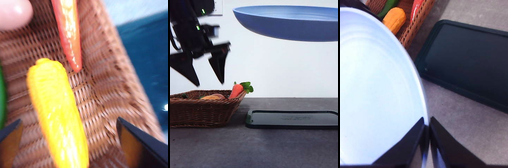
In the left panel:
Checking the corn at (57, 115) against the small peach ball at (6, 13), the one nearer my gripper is the corn.
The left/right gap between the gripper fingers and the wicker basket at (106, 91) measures 4 cm to the right.
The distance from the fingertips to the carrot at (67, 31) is 12 cm.
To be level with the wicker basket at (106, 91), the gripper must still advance 8 cm.
